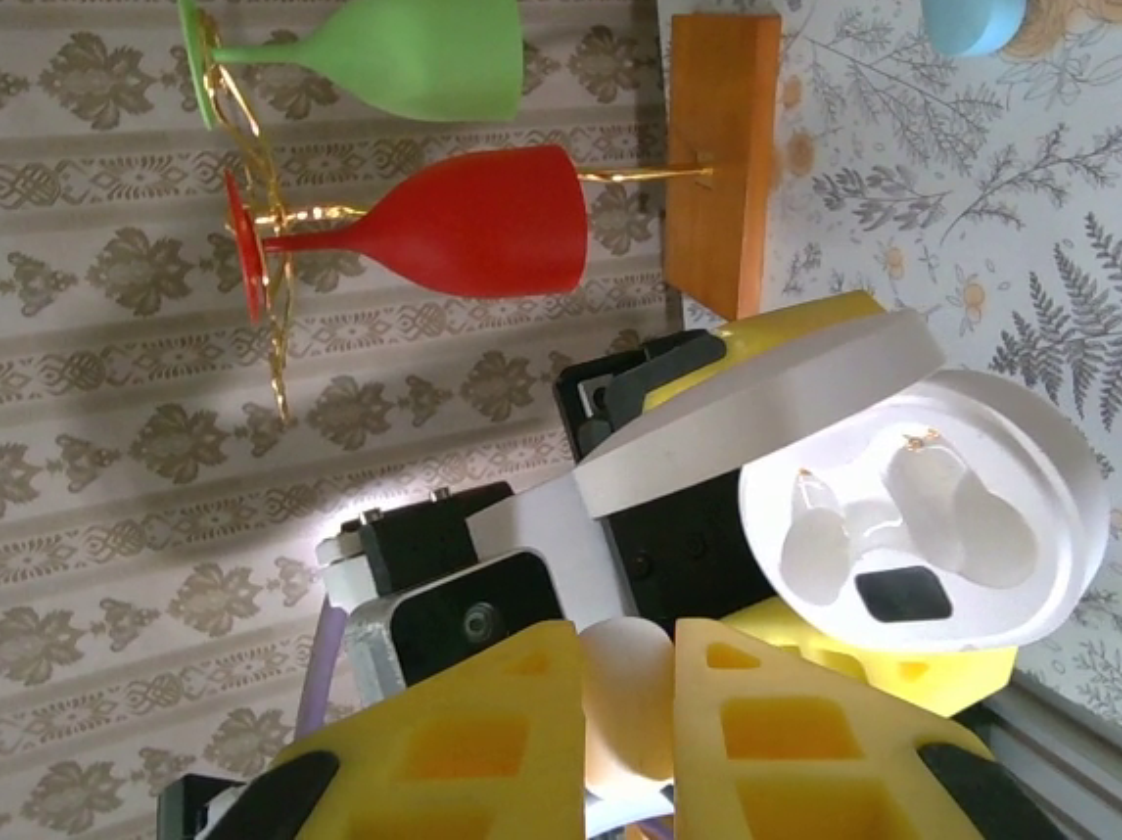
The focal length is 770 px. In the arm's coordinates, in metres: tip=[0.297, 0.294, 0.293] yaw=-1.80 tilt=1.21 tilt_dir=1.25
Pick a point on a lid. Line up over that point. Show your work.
Lid: pixel (821, 378)
Going straight down, the gripper lands at: (924, 575)
Error right in the picture ≈ 0.004 m
Error up in the picture ≈ 0.035 m
Picture right, in the arm's axes = (cos(yaw), sin(yaw)) = (cos(-1.80), sin(-1.80)) = (-0.227, -0.974)
Picture up, in the arm's axes = (-sin(yaw), cos(yaw)) = (0.974, -0.227)
Move = error right × picture right + error up × picture up = 0.004 × (-0.227, -0.974) + 0.035 × (0.974, -0.227) = (0.033, -0.012) m
Target = tip + move = (0.297, 0.294) + (0.033, -0.012) = (0.330, 0.282) m
Distance to move = √(0.033² + (-0.012)²) = 0.035 m
Lined up to begin with (within 0.02 m)? 0.035 ≥ 0.02, so no
